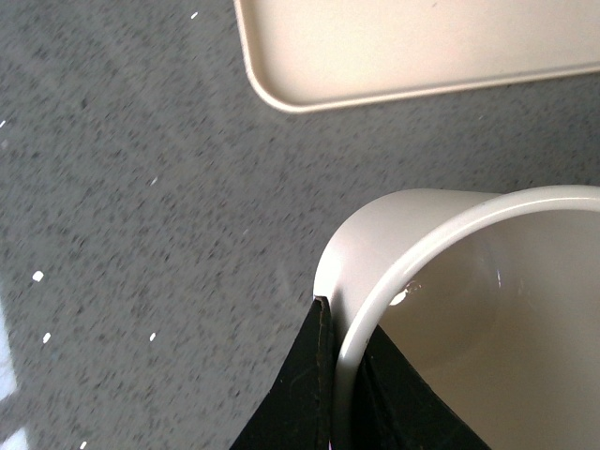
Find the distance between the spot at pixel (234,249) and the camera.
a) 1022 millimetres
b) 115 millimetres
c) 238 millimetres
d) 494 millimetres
c

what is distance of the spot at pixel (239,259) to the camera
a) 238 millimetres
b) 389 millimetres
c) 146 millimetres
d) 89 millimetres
a

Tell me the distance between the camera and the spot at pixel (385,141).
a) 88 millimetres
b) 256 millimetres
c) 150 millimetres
b

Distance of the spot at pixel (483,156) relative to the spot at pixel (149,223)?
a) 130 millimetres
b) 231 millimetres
b

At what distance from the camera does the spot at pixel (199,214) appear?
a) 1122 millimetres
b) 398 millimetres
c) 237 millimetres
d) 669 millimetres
c

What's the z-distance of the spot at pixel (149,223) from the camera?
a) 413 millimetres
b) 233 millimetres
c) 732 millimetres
b

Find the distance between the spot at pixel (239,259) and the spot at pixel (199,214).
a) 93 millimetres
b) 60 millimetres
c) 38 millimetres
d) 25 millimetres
c

